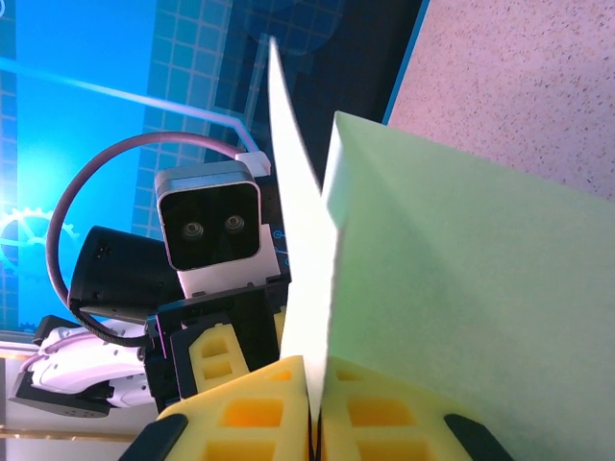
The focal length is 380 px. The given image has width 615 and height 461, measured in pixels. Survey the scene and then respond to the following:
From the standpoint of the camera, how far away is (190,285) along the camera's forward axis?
0.623 ft

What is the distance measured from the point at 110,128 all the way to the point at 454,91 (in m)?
0.536

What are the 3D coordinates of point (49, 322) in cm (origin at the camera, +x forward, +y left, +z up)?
(41.8, 29.2, -9.9)

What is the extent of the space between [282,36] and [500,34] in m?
0.357

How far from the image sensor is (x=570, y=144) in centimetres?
29.7

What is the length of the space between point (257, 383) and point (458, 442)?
0.123ft

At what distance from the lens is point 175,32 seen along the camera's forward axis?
598 millimetres

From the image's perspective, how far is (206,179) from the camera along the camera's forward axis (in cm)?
15.9

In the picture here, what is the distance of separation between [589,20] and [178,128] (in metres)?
0.576

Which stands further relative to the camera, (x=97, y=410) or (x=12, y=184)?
(x=12, y=184)

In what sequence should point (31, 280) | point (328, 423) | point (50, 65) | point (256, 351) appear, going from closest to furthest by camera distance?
point (328, 423) < point (256, 351) < point (50, 65) < point (31, 280)

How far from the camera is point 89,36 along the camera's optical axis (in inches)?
22.32

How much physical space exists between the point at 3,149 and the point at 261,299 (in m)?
0.641

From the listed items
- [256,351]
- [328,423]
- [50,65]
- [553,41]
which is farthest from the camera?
[50,65]

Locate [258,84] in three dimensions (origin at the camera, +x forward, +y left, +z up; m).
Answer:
(0.654, 0.087, 0.260)

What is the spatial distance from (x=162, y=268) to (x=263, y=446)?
8.07 inches

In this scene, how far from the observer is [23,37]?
1.787 feet

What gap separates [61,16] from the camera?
0.549 metres

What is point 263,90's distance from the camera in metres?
0.658

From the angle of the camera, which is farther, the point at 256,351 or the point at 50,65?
the point at 50,65

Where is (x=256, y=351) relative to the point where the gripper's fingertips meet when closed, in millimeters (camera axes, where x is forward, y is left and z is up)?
(96, 28, -25)

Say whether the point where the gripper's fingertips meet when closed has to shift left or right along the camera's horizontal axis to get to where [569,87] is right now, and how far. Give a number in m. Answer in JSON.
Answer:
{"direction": "right", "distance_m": 0.215}

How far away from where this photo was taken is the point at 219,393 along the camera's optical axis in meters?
0.070

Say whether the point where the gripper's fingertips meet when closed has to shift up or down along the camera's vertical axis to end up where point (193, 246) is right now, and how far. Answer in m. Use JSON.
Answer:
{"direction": "up", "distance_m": 0.029}

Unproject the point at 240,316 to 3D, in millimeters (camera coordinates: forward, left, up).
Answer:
(183, 33, -40)

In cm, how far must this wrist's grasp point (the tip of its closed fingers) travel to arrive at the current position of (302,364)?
1.3

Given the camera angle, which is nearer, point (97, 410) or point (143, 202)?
point (97, 410)
